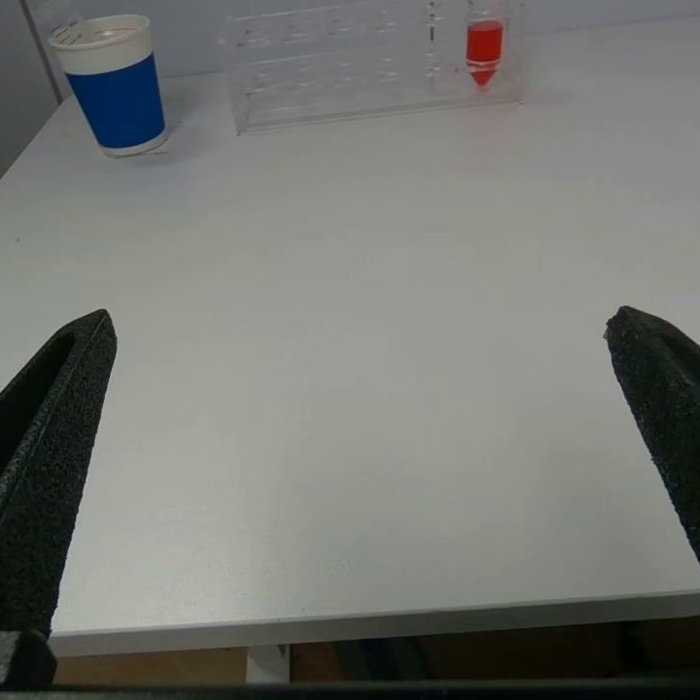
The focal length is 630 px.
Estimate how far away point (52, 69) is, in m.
0.720
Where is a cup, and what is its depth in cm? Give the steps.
Pixel: (101, 47)
Edges: (74, 92), (156, 80)
Apparent span = √((156 − 74)² + (92 − 80)²) = 83 px
Real span ≈ 6.6 cm
Depth = focal length × real span ÷ apparent span = 630 × 6.6 ÷ 83 = 50.1 cm
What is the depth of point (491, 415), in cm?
27.2
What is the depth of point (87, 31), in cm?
51.9
